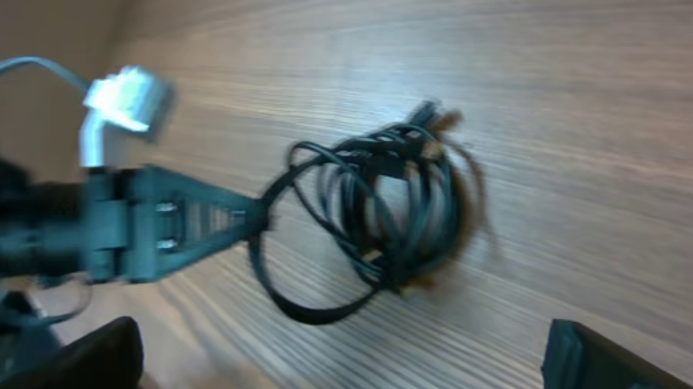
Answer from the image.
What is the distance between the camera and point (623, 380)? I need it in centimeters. 7 centimeters
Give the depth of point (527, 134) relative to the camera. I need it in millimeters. 307 millimeters
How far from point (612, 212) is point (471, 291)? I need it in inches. 4 inches
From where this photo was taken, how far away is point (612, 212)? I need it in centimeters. 27 centimeters
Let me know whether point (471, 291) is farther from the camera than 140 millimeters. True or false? True
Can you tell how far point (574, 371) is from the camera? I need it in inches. 3 inches
